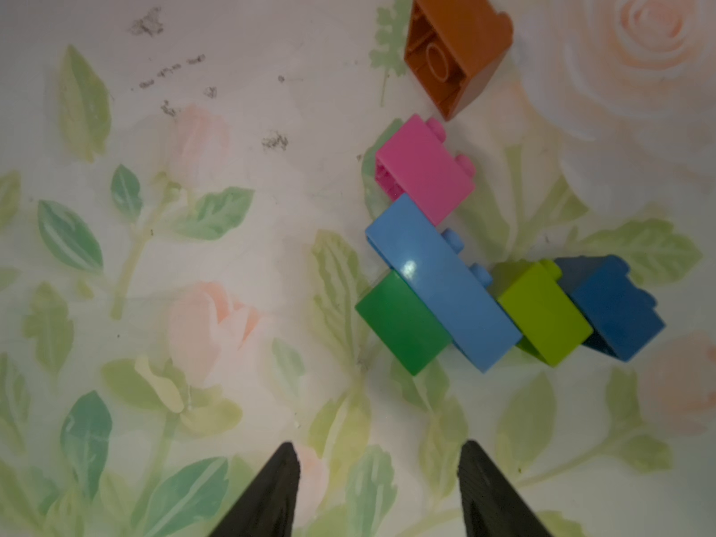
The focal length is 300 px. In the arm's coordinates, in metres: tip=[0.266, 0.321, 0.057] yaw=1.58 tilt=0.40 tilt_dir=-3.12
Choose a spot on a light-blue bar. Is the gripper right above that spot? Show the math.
Light-blue bar: at (440, 284)
Going straight down, the gripper lands at: (380, 386)
Gap right in the image ≈ 0.022 m
Gap up in the image ≈ 0.049 m
Image right, in the arm's axes = (cos(yaw), sin(yaw)) = (cos(1.58), sin(1.58)) = (-0.009, 1.000)
Image up, in the arm's axes = (-sin(yaw), cos(yaw)) = (-1.000, -0.009)
Move = gap right * image right + gap up * image up = 0.022 * (-0.009, 1.000) + 0.049 * (-1.000, -0.009) = (-0.049, 0.022) m
Goal = tip + move = (0.266, 0.321) + (-0.049, 0.022) = (0.217, 0.343) m
Distance to move = sqrt((-0.049)^2 + 0.022^2) = 0.054 m
Lined up (within 0.02 m)? 0.054 >= 0.02, so no
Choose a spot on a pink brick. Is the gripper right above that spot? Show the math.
Pink brick: at (420, 167)
Going straight down, the gripper lands at: (380, 386)
Gap right in the image ≈ 0.015 m
Gap up in the image ≈ 0.088 m
Image right, in the arm's axes = (cos(yaw), sin(yaw)) = (cos(1.58), sin(1.58)) = (-0.009, 1.000)
Image up, in the arm's axes = (-sin(yaw), cos(yaw)) = (-1.000, -0.009)
Move = gap right * image right + gap up * image up = 0.015 * (-0.009, 1.000) + 0.088 * (-1.000, -0.009) = (-0.088, 0.014) m
Goal = tip + move = (0.266, 0.321) + (-0.088, 0.014) = (0.178, 0.335) m
Distance to move = sqrt((-0.088)^2 + 0.014^2) = 0.089 m
Lined up (within 0.02 m)? 0.089 >= 0.02, so no
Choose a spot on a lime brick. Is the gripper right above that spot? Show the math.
Lime brick: at (543, 309)
Going straight down, the gripper lands at: (380, 386)
Gap right in the image ≈ 0.061 m
Gap up in the image ≈ 0.039 m
Image right, in the arm's axes = (cos(yaw), sin(yaw)) = (cos(1.58), sin(1.58)) = (-0.009, 1.000)
Image up, in the arm's axes = (-sin(yaw), cos(yaw)) = (-1.000, -0.009)
Move = gap right * image right + gap up * image up = 0.061 * (-0.009, 1.000) + 0.039 * (-1.000, -0.009) = (-0.040, 0.061) m
Goal = tip + move = (0.266, 0.321) + (-0.040, 0.061) = (0.226, 0.382) m
Distance to move = sqrt((-0.040)^2 + 0.061^2) = 0.073 m
Lined up (within 0.02 m)? 0.073 >= 0.02, so no
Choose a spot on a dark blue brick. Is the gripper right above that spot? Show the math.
Dark blue brick: at (616, 306)
Going straight down, the gripper lands at: (380, 386)
Gap right in the image ≈ 0.088 m
Gap up in the image ≈ 0.041 m
Image right, in the arm's axes = (cos(yaw), sin(yaw)) = (cos(1.58), sin(1.58)) = (-0.009, 1.000)
Image up, in the arm's axes = (-sin(yaw), cos(yaw)) = (-1.000, -0.009)
Move = gap right * image right + gap up * image up = 0.088 * (-0.009, 1.000) + 0.041 * (-1.000, -0.009) = (-0.042, 0.088) m
Goal = tip + move = (0.266, 0.321) + (-0.042, 0.088) = (0.224, 0.409) m
Distance to move = sqrt((-0.042)^2 + 0.088^2) = 0.098 m
Lined up (within 0.02 m)? 0.098 >= 0.02, so no
